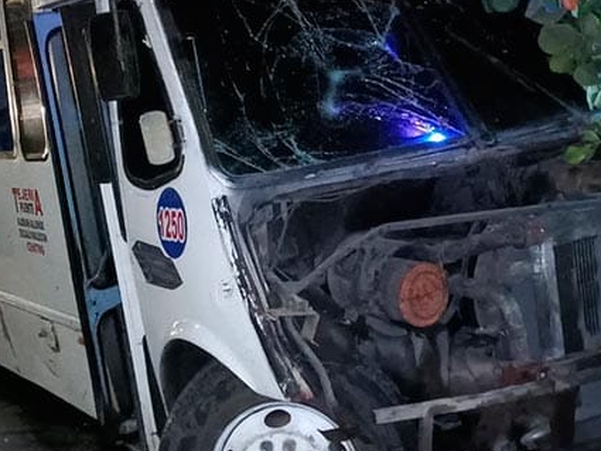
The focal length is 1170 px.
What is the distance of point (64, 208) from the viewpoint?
19.5ft

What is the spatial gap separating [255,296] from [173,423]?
79 cm

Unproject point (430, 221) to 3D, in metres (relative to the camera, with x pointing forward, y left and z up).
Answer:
(4.41, -0.49, 0.02)

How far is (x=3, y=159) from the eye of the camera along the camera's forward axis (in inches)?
263

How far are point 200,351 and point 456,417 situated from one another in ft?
3.75

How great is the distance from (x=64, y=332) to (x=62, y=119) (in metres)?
1.15

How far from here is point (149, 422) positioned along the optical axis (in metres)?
5.36

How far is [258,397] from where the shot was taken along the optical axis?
15.5ft

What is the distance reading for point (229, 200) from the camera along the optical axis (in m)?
4.54

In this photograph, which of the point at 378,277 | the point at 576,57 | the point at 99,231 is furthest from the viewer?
the point at 99,231

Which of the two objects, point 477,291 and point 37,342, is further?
point 37,342

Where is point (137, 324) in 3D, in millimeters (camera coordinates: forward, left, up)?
(5281, 734, -446)

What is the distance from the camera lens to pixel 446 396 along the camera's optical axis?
14.9 feet

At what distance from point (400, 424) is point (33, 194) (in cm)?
265

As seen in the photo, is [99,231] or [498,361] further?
[99,231]

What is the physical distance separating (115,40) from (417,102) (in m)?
1.29

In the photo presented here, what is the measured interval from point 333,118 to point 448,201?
1.94ft

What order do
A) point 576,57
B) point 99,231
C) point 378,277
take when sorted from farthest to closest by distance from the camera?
point 99,231 → point 378,277 → point 576,57

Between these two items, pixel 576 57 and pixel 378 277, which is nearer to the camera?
pixel 576 57

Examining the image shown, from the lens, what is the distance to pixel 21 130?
637 cm

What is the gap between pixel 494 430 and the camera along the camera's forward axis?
14.9 feet

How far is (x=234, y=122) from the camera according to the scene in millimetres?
4754

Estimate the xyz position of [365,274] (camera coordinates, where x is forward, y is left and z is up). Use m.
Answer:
(4.41, -0.24, -0.19)
